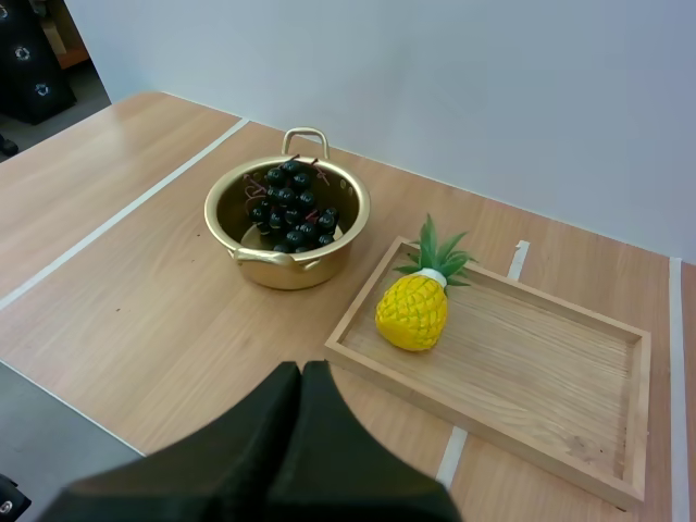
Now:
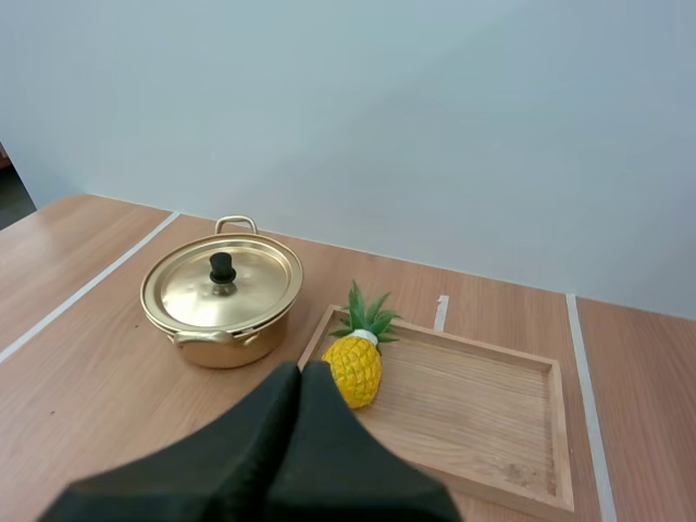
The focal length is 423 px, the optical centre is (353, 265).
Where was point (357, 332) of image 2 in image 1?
[425, 271]
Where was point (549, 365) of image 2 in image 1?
[638, 337]
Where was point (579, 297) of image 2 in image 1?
[685, 263]
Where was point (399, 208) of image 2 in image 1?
[489, 136]
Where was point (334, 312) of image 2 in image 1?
[401, 245]
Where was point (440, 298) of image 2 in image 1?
[520, 243]
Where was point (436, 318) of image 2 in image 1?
[512, 265]
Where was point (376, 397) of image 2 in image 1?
[438, 343]
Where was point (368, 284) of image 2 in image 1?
[441, 218]
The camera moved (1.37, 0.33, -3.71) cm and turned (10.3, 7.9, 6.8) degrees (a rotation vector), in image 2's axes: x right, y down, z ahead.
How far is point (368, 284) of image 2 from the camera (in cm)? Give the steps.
In image 1: (441, 218)
Lens distortion: small
Corrected for the turn = (441, 218) rotated by (-10.3, -7.9, -6.8) degrees = (380, 288)
Parallax in x = 380 - 368 = 12 px
Pixels from centre = 380 - 353 = 27 px
Depth = (focal length * move right - pixels from centre * move ahead) / parallax = (423 * 1.37 - 27 * (-3.71)) / 12 = (579.51 - (-100.17)) / 12 = 679.68 / 12 = 56.6 cm
